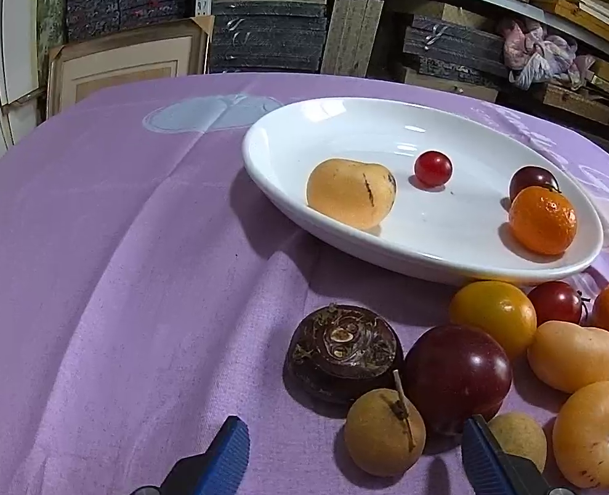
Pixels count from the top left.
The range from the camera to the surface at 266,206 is 24.4 centimetres.
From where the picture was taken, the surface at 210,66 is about 125.1 centimetres away.
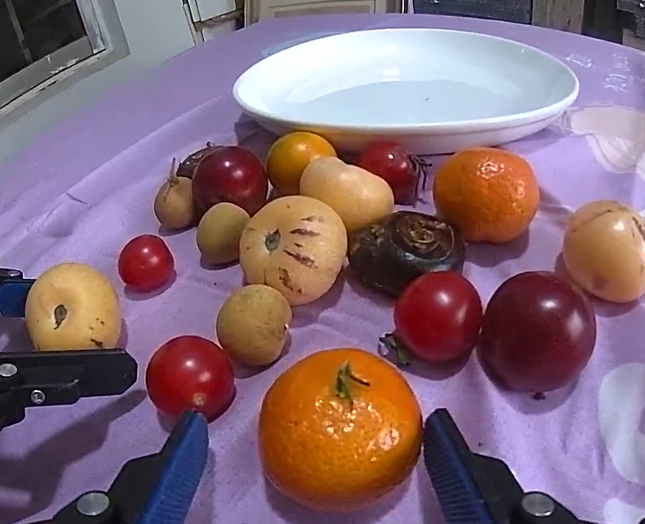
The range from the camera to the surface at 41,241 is 26.4 centimetres.
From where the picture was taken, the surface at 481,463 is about 8.2 centimetres away.
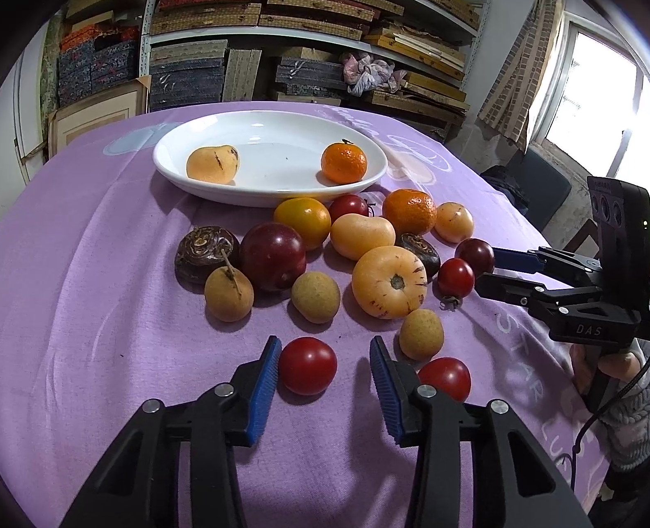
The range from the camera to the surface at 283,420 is 10.1 centimetres.
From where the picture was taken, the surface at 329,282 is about 13.7 centimetres away.
